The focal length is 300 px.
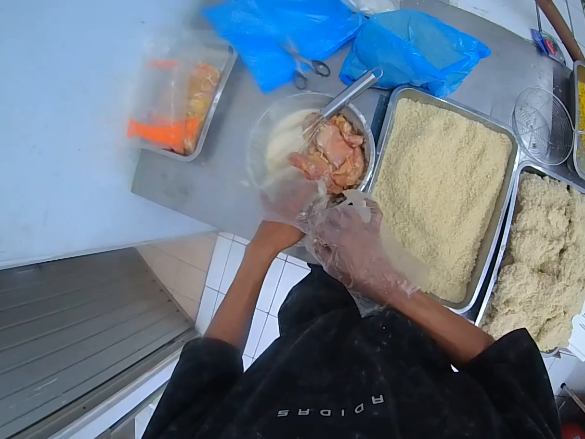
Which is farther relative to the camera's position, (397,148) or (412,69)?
(397,148)

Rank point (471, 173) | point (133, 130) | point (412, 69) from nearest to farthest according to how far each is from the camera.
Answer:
1. point (412, 69)
2. point (471, 173)
3. point (133, 130)

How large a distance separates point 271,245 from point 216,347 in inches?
6.35

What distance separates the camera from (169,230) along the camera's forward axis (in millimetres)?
993

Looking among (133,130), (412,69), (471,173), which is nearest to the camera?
(412,69)

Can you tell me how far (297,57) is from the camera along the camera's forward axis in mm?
592

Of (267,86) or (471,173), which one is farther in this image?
(267,86)

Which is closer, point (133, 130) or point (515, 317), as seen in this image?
point (515, 317)

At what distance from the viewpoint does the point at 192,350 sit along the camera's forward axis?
34.7 centimetres

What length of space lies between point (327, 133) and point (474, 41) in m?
0.341

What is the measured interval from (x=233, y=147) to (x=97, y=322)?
100.9 centimetres

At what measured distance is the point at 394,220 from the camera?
55.8 cm

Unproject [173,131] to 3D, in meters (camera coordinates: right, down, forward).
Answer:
(-0.269, -0.201, 0.615)

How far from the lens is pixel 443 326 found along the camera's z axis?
0.322m

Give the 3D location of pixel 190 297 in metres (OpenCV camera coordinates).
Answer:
(-0.606, 0.464, 1.647)

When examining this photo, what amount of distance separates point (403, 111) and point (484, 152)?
18.6cm

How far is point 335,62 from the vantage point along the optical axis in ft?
1.898

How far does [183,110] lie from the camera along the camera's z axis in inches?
23.90

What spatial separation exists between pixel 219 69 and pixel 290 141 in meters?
0.269

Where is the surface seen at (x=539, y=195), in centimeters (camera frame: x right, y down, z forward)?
(49.4, -5.1, 43.4)

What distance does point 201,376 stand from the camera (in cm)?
31.7

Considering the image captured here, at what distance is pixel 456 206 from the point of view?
1.701 ft

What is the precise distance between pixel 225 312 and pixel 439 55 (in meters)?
0.572
